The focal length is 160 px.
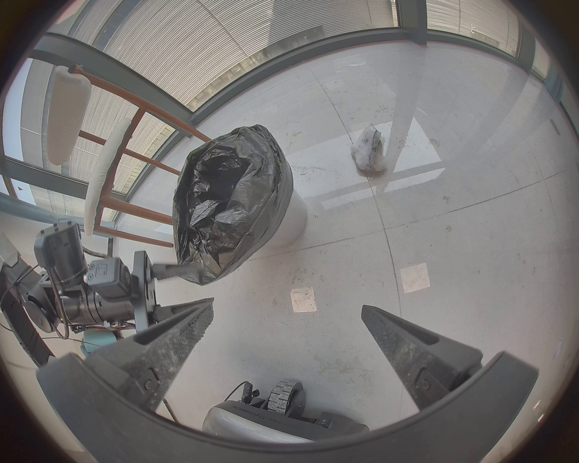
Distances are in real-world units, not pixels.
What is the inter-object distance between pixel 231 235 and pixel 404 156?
0.480 meters

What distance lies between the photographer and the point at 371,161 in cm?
34.7

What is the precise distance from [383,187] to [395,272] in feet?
0.717

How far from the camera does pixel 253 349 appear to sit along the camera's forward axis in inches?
17.86

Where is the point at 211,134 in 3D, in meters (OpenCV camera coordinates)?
(-0.422, -0.537, 0.725)

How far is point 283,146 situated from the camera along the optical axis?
51.6cm

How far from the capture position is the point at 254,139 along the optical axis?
0.748ft

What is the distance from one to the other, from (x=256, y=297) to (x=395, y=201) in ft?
1.614

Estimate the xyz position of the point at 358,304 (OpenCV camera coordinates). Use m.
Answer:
(0.177, 0.183, 0.353)

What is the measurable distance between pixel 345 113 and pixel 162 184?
118.2 cm

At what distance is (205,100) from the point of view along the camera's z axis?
74.6cm

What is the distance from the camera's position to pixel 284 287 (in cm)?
44.1

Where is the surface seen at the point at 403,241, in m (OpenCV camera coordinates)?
(0.284, 0.024, 0.330)

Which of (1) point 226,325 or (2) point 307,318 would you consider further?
(1) point 226,325

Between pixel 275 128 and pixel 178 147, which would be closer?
pixel 275 128

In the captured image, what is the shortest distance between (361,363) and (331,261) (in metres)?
0.295

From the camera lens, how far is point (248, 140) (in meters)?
0.234

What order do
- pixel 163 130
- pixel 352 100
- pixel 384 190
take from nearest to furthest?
1. pixel 384 190
2. pixel 352 100
3. pixel 163 130

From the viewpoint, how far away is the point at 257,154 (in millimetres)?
221

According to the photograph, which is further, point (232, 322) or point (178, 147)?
point (178, 147)

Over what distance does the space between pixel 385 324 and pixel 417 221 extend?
1.253ft

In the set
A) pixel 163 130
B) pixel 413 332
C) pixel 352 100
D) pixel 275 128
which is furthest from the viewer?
pixel 163 130

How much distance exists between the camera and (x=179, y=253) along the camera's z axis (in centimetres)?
25.8
